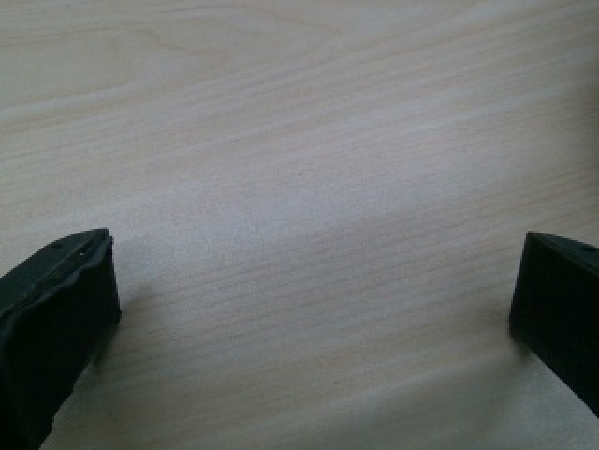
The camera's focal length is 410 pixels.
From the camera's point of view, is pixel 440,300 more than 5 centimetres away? Yes
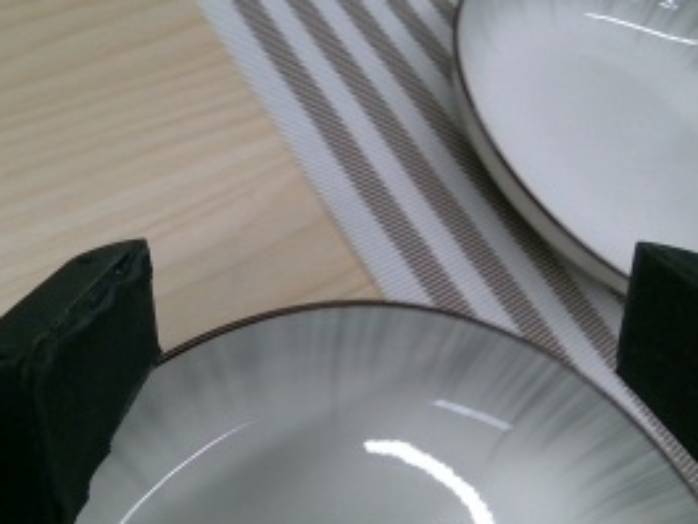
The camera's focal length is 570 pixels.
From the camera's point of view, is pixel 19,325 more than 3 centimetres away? Yes
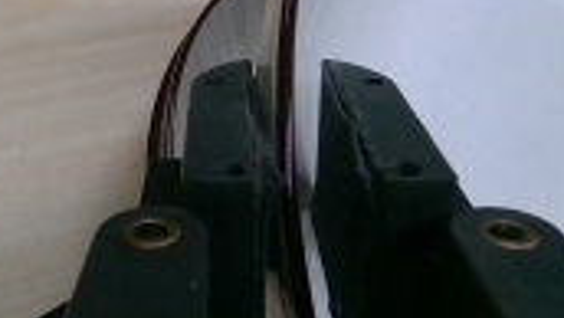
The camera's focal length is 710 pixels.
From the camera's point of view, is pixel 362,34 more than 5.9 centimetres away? Yes
